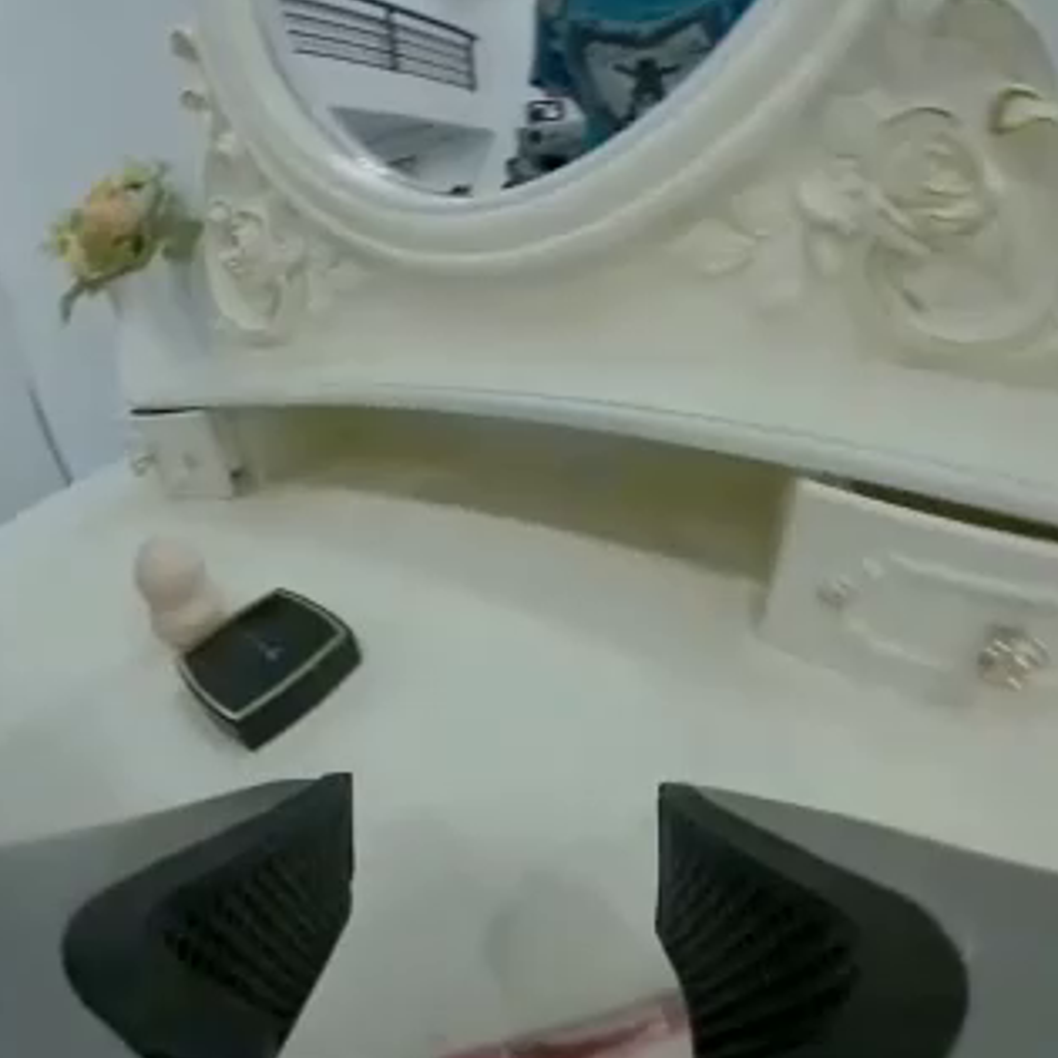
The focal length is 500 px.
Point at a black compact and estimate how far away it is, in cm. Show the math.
Pixel: (273, 663)
Opposite edges: (210, 711), (335, 614)
Apparent size = √((335 - 210)² + (711 - 614)²) = 158 px
Physical size ≈ 6.6 cm
Depth = focal length × physical size / apparent size = 500 × 6.6 / 158 = 20.9 cm
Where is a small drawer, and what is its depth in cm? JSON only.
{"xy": [945, 609], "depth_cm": 14.0}
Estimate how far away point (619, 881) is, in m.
0.131
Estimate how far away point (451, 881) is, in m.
0.137
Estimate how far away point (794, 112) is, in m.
0.180
